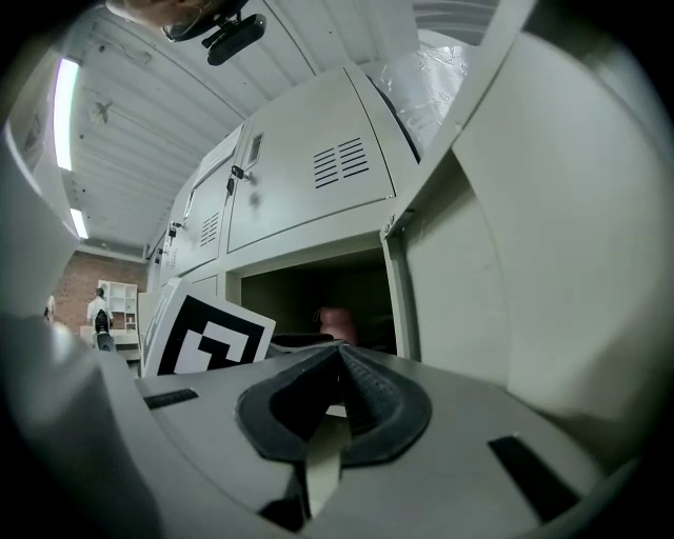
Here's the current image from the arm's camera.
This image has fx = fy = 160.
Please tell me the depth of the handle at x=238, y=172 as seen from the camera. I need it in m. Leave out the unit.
0.220
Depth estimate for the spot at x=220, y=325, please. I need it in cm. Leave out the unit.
7.6
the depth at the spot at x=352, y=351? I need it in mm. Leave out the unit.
97
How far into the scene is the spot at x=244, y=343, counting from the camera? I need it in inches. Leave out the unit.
3.3
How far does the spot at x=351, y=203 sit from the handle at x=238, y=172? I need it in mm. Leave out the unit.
217
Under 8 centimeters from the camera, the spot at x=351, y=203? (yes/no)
No
